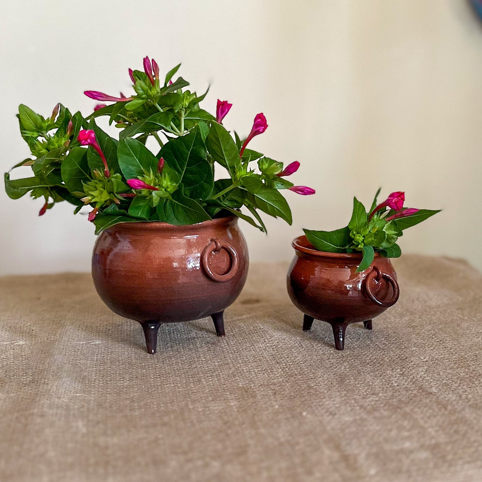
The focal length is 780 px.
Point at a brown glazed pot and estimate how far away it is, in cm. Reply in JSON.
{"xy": [170, 272], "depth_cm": 64.6}
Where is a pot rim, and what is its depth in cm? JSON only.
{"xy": [173, 226], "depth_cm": 64.7}
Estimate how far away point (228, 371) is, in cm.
64.8
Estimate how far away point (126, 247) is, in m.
0.653
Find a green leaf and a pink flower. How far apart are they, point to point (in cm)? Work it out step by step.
Green leaf: pixel (190, 164), depth ≈ 63.3 cm
Pink flower: pixel (105, 97), depth ≈ 63.4 cm
Gap across the image ≈ 8.7 cm
Depth gap = 63.4 - 63.3 = 0.1 cm
Distance = sqrt(gap across the image^2 + depth gap^2) = sqrt(8.7^2 + 0.1^2) = 8.7 cm
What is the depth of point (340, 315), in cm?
67.7
